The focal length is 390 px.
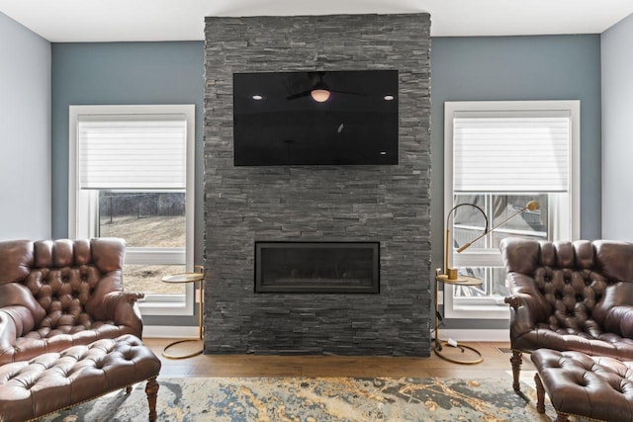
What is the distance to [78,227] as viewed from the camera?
141 inches

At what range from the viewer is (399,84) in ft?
10.1

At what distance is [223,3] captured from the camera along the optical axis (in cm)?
294

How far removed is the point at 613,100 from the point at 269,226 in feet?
10.1

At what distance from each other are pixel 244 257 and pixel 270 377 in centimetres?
94

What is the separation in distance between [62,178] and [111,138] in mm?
582

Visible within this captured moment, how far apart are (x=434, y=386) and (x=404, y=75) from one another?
7.58 feet

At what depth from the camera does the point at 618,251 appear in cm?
266

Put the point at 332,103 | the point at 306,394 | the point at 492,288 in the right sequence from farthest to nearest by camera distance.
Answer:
the point at 492,288, the point at 332,103, the point at 306,394

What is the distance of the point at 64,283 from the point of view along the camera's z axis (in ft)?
8.96

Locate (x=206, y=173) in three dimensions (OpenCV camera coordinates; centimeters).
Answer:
(-90, -31, 316)

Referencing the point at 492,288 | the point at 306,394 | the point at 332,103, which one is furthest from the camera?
the point at 492,288

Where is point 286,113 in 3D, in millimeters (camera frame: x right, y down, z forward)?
(-238, -773, 3059)

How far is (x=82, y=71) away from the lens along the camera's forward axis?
11.8 ft

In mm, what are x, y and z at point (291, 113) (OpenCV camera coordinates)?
(-199, -772, 3055)

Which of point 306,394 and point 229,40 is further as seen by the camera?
point 229,40

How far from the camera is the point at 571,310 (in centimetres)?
265

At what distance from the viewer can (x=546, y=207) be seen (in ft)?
11.5

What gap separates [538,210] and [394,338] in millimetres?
1792

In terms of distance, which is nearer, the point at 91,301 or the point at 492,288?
the point at 91,301

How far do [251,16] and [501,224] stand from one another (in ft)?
8.98

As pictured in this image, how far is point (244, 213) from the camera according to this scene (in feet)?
10.3
